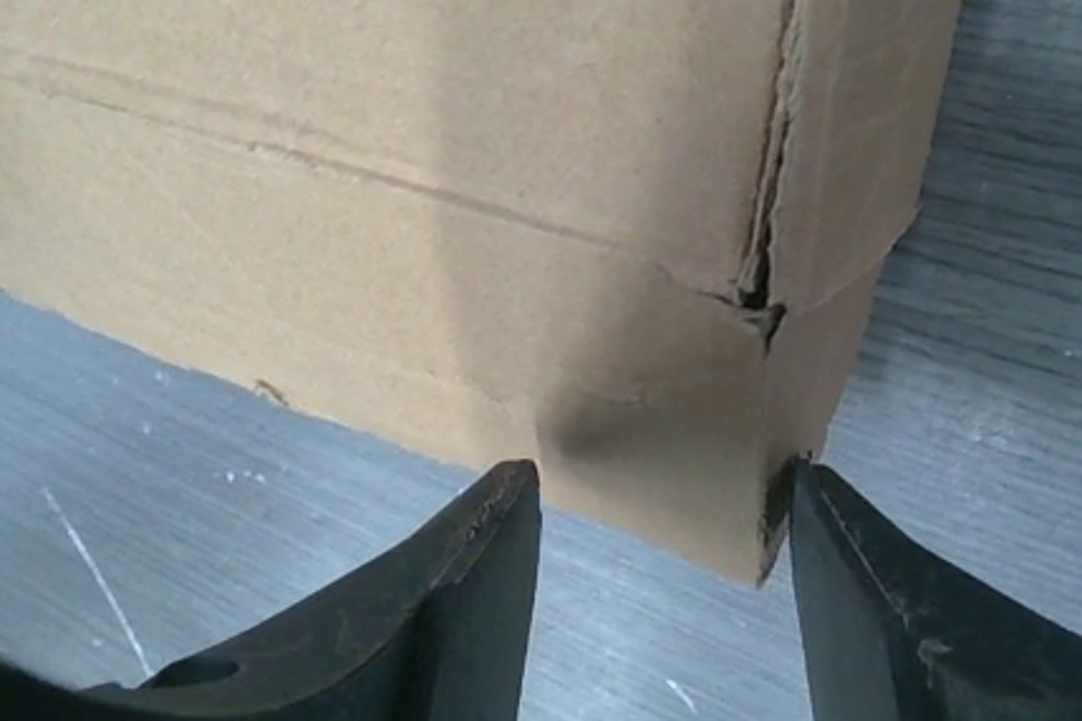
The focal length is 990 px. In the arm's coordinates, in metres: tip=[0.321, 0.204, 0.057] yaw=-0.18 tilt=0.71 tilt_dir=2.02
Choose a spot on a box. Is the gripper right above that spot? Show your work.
Box: at (462, 97)
Spot straight below the gripper: (655, 477)
Error right in the image ≈ -0.020 m
Error up in the image ≈ 0.055 m
Image right, in the arm's axes = (cos(yaw), sin(yaw)) = (cos(-0.18), sin(-0.18)) = (0.984, -0.179)
Image up, in the arm's axes = (-sin(yaw), cos(yaw)) = (0.179, 0.984)
Move = error right * image right + error up * image up = -0.020 * (0.984, -0.179) + 0.055 * (0.179, 0.984) = (-0.010, 0.058) m
Goal = tip + move = (0.321, 0.204) + (-0.010, 0.058) = (0.311, 0.262) m
Distance to move = sqrt((-0.010)^2 + 0.058^2) = 0.059 m
Lined up (within 0.02 m)? 0.059 >= 0.02, so no
